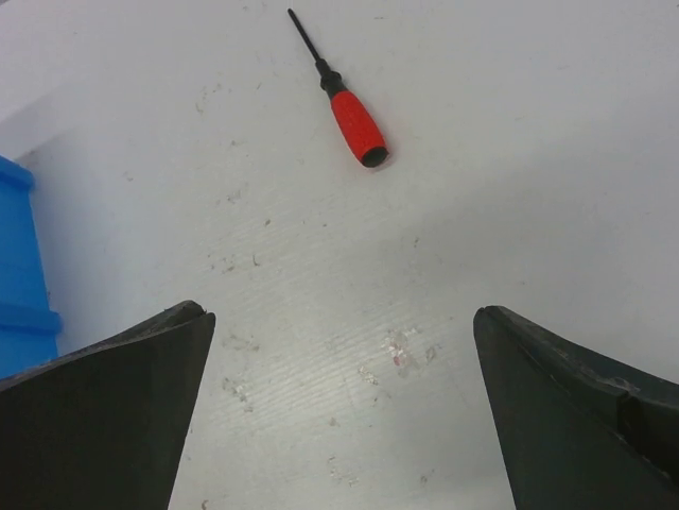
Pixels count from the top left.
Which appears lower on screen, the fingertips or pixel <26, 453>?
pixel <26, 453>

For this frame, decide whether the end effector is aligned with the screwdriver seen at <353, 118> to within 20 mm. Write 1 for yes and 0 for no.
0

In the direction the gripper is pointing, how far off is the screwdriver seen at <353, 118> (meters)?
0.182 m

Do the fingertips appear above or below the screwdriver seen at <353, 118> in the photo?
below

